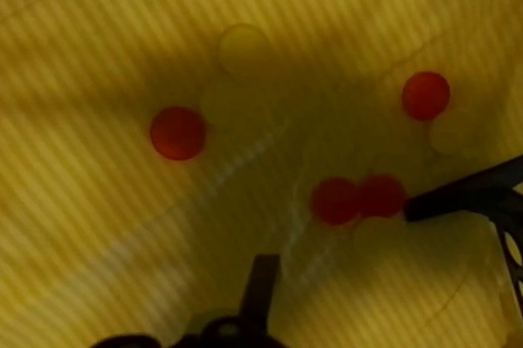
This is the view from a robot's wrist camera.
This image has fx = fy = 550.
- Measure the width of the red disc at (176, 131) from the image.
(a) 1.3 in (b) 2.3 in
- (a) 1.3 in
